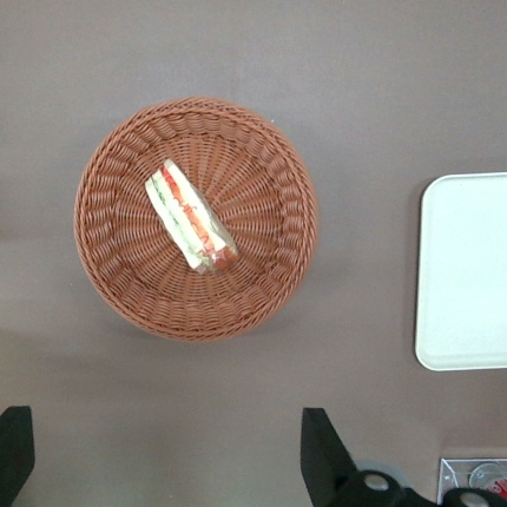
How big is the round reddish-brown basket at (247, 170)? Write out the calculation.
Physical size ≈ 29.2 cm
Edges: (195, 98), (195, 340)
Size in pixels = 340 - 98 = 242 px
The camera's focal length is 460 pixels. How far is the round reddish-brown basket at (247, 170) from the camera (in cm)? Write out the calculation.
Distance = focal length * physical size / size in pixels = 460 * 29.2 / 242 = 55.5 cm
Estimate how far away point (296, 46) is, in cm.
56.0
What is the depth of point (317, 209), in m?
0.54
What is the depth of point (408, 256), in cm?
60.8
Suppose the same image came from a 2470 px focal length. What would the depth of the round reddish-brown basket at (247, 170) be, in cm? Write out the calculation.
Distance = focal length * physical size / size in pixels = 2470 * 29.2 / 242 = 298.0 cm
